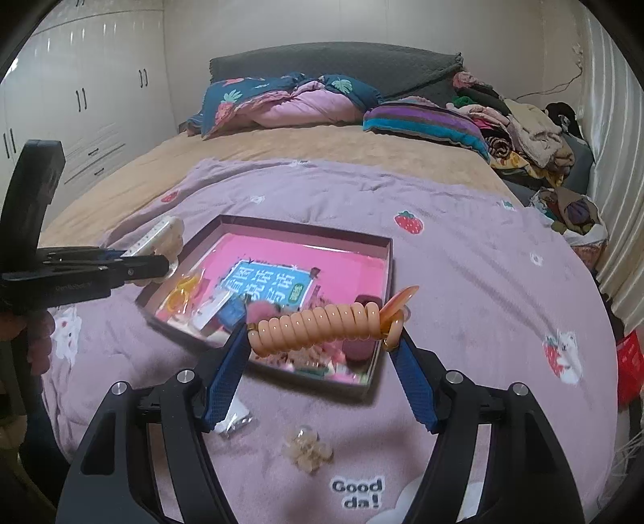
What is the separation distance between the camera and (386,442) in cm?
17.8

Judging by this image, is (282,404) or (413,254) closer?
(282,404)

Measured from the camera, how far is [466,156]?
0.828 meters

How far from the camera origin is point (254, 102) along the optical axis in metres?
1.026

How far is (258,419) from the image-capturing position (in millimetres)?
199

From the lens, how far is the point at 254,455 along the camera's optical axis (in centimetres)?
17.2

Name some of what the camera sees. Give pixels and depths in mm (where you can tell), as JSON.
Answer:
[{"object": "peach coil hair tie", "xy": [318, 329]}, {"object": "small pale clip", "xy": [306, 448], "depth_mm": 178}, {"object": "little clear bag", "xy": [238, 419]}]

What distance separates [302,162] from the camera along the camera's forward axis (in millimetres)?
650

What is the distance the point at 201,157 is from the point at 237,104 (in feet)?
1.377

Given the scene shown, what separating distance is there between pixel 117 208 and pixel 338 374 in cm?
82.4

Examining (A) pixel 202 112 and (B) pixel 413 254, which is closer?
(B) pixel 413 254

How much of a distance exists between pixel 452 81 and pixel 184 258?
6.855 feet

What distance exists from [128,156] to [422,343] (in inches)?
107.74

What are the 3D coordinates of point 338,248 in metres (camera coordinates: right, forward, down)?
(0.029, 0.383, -0.025)

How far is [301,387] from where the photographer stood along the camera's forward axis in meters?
0.222

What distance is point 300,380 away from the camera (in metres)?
0.210

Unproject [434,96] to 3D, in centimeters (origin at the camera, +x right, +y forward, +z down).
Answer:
(88.1, 141.7, -128.8)

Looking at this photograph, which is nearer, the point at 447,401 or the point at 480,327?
the point at 447,401
